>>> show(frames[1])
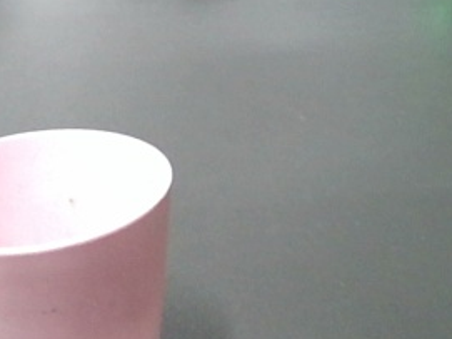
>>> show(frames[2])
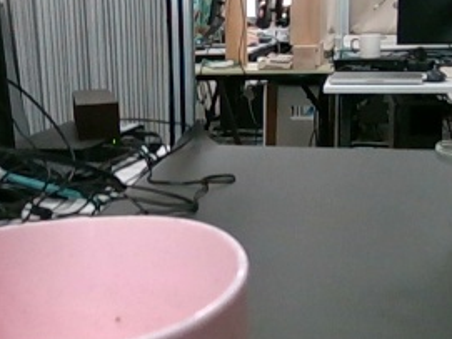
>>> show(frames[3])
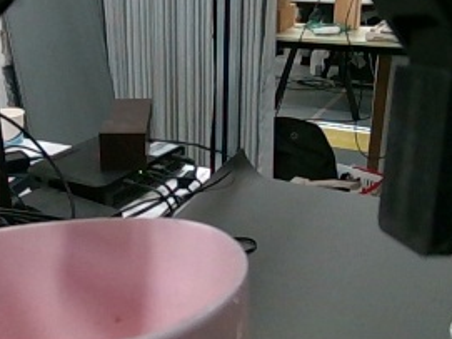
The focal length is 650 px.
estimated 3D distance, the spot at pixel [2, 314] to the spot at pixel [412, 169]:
4 inches
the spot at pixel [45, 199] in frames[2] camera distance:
37 inches
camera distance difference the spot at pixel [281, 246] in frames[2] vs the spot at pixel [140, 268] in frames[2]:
26 inches
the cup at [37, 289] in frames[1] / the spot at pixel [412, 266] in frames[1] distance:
7 inches
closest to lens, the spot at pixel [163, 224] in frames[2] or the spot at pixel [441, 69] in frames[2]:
The spot at pixel [163, 224] in frames[2]
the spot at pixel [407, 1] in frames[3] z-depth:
5 inches
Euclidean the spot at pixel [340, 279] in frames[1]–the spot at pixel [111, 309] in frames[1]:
5 inches
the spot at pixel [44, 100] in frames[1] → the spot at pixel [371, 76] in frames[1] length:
10 inches
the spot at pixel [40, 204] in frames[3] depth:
39 inches
